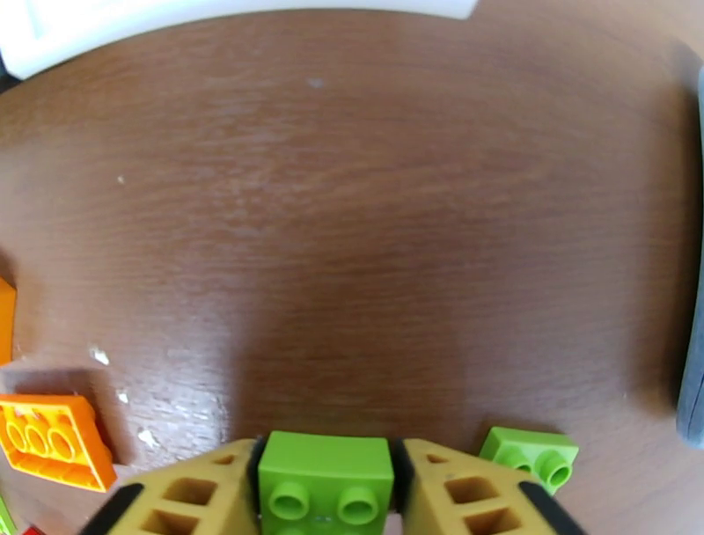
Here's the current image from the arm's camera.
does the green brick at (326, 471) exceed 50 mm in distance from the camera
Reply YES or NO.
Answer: YES
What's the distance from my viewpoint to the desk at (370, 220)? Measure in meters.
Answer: Approximately 0.087 m.
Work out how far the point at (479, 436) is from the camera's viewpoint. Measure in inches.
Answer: It's 3.6 in away.
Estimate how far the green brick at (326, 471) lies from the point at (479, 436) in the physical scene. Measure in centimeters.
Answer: The distance is about 4.7 cm.
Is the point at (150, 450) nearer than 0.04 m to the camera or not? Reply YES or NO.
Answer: NO
